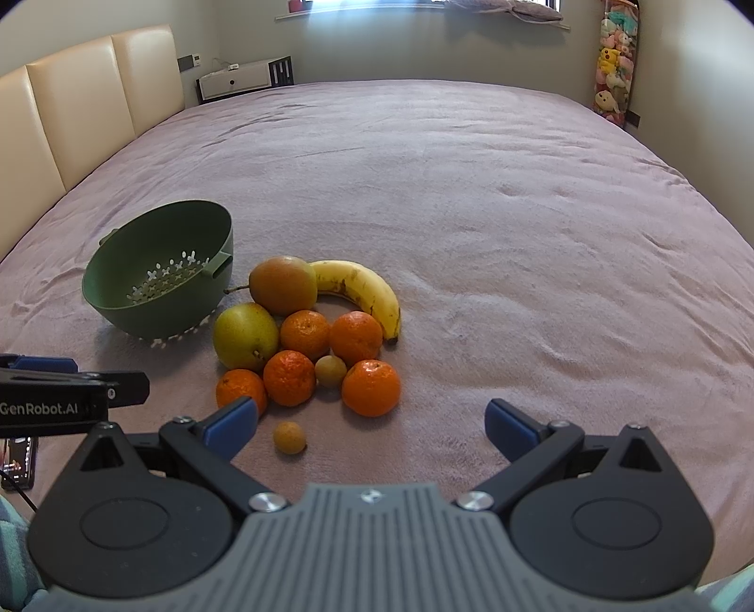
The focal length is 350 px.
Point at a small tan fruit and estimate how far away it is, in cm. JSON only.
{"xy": [331, 371], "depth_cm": 28.7}
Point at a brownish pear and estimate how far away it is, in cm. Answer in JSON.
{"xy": [282, 285], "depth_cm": 31.8}
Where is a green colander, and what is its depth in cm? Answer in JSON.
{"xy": [159, 268], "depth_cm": 42.4}
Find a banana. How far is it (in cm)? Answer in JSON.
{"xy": [363, 287], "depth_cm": 34.7}
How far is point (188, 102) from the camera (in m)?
1.545
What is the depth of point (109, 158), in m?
0.994
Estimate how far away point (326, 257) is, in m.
0.427
